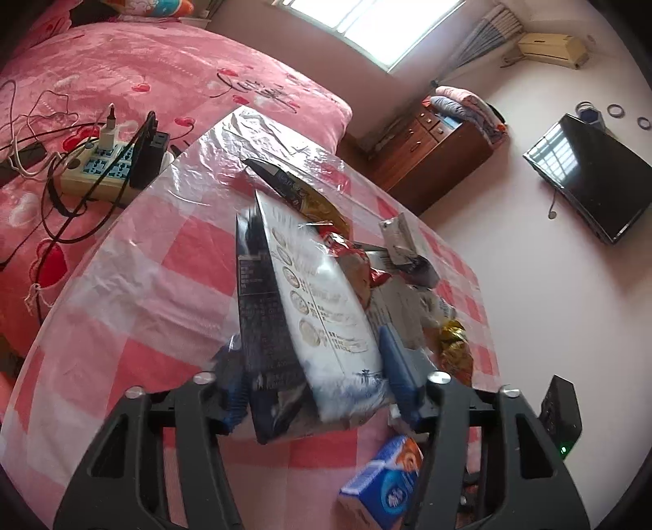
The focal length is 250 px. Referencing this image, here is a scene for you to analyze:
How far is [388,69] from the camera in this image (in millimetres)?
1790

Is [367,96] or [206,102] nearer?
[206,102]

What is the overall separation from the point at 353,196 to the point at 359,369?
0.315 metres

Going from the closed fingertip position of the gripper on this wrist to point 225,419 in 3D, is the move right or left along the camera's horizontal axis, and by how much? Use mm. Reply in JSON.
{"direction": "left", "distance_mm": 30}

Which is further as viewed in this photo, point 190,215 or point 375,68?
point 375,68

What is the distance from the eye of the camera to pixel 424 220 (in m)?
1.607

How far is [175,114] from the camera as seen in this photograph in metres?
0.380

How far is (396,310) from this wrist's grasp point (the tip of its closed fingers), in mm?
122

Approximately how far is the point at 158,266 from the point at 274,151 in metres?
0.230

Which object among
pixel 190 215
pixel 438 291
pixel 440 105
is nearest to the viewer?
pixel 190 215

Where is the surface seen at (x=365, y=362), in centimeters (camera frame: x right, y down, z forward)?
(1.6, 3.5, 8.6)

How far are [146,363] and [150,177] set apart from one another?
0.218 meters

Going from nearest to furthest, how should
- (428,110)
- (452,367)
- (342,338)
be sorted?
(342,338)
(452,367)
(428,110)

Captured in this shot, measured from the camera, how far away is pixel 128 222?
140 millimetres

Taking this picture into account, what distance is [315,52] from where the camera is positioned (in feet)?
5.725

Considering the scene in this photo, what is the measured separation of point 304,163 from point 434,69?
2.453m

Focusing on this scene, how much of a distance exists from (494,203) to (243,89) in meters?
1.284

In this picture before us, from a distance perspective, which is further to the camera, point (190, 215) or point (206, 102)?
point (206, 102)

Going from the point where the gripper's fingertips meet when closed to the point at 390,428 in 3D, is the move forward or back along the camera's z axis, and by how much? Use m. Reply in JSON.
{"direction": "forward", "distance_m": 0.048}

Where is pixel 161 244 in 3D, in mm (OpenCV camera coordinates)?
(-115, -16, 153)

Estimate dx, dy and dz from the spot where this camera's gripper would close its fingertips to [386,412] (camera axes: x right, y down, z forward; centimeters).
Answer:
(5.6, 9.3, 5.6)

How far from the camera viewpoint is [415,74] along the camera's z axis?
1.754 metres

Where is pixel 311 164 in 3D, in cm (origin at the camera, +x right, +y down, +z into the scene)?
(-1.6, -14.7, 34.3)

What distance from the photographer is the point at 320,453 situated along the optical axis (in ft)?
0.449

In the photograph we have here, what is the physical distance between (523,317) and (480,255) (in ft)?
1.388

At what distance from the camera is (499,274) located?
2.939 ft

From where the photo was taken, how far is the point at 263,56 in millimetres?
1108
